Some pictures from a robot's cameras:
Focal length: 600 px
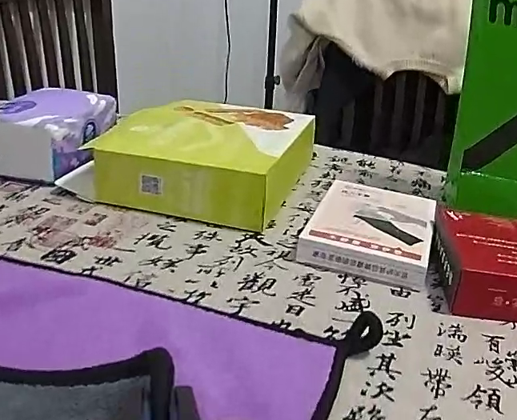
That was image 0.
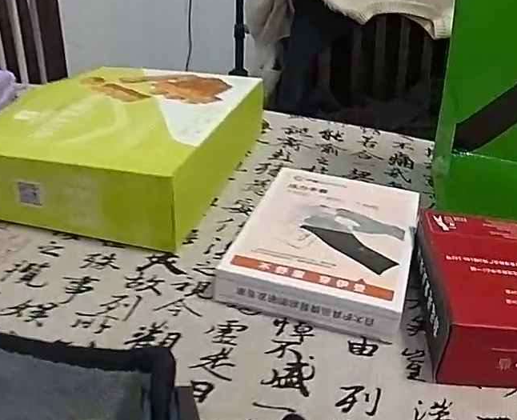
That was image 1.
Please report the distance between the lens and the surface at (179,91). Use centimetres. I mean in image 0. That's 168.9 centimeters.
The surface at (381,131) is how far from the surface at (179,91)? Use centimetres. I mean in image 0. Close to 61.4 centimeters.
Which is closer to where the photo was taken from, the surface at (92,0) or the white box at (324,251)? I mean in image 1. Going with the white box at (324,251).
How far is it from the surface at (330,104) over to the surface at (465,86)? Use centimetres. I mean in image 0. That's roughly 89.7 centimeters.
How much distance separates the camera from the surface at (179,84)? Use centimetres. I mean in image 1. 46.6 centimeters from the camera.
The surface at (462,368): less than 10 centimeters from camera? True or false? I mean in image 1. false
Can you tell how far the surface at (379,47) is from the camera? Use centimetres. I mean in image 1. Estimated at 120.5 centimeters.
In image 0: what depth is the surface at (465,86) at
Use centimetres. 50.5 centimeters from the camera.
